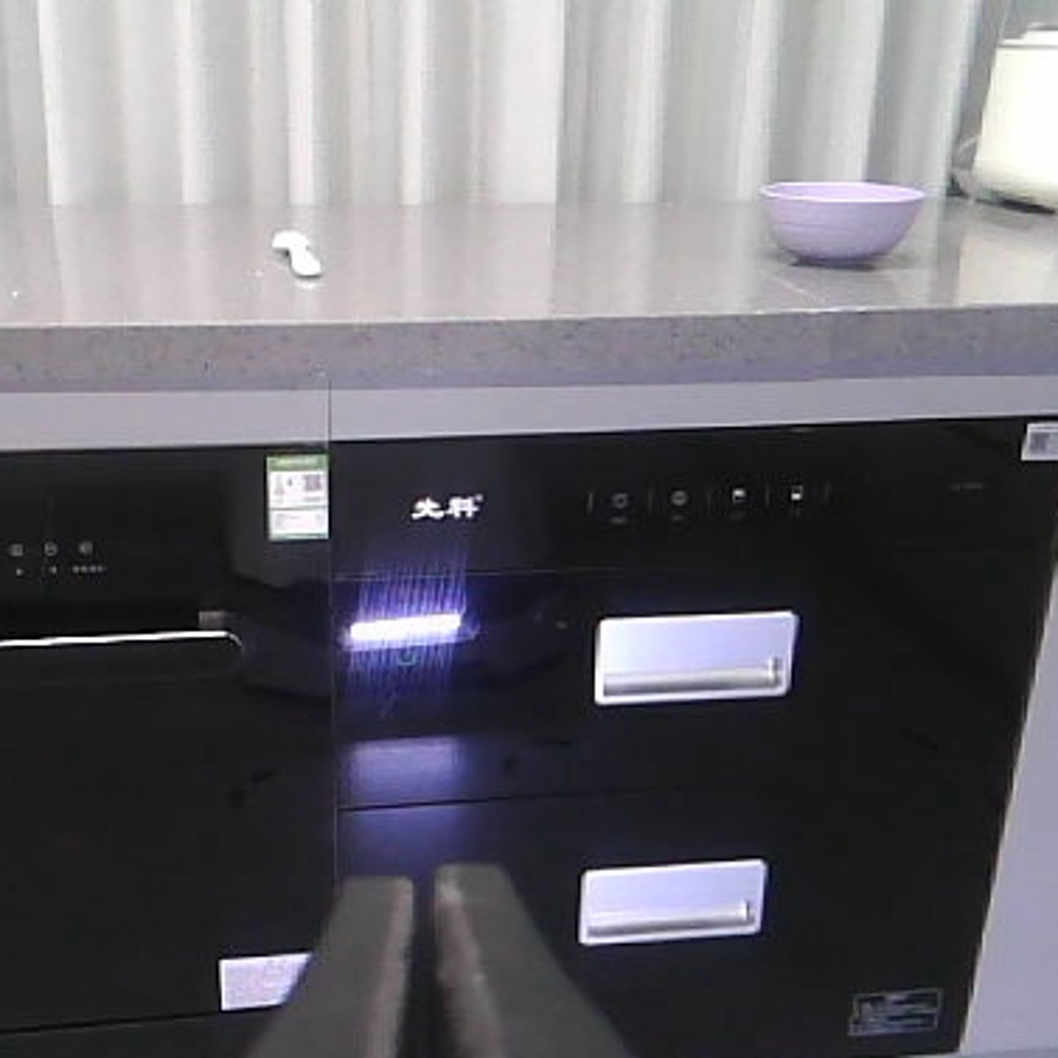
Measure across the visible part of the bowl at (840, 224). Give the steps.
Actual size ≈ 11.4 cm
Opposite edges: (767, 224), (910, 224)
Size in the image = 910 - 767 = 143 px
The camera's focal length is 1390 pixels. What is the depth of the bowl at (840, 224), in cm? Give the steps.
Distance = focal length × actual size / size in the image = 1390 × 11.4 / 143 = 110.8 cm
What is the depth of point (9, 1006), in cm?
114.6
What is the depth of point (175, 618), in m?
1.015
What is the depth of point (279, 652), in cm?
103.2
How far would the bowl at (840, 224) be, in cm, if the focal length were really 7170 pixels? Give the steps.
Distance = focal length × actual size / size in the image = 7170 × 11.4 / 143 = 571.6 cm
